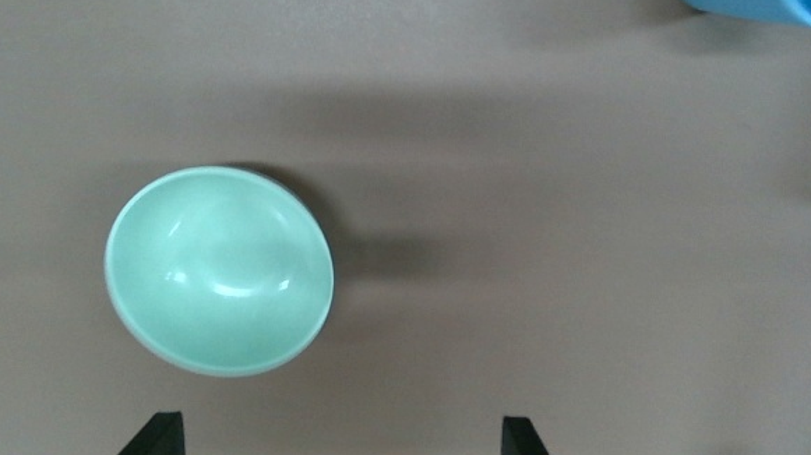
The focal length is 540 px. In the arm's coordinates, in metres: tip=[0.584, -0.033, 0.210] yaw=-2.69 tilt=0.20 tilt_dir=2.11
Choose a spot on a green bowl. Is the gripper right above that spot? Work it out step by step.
Green bowl: pixel (219, 264)
Going straight down, the gripper lands at: (358, 221)
Offset right in the picture: about -0.094 m
Offset up in the picture: about -0.028 m
Picture right, in the arm's axes = (cos(yaw), sin(yaw)) = (cos(-2.69), sin(-2.69)) = (-0.900, -0.436)
Picture up, in the arm's axes = (-sin(yaw), cos(yaw)) = (0.436, -0.900)
Move = offset right * picture right + offset up * picture up = -0.094 * (-0.900, -0.436) + (-0.028) * (0.436, -0.900) = (0.072, 0.066) m
New position = tip + move = (0.584, -0.033) + (0.072, 0.066) = (0.656, 0.033) m
Distance to move = sqrt(0.072^2 + 0.066^2) = 0.098 m
Lined up (within 0.02 m)? 0.098 >= 0.02, so no
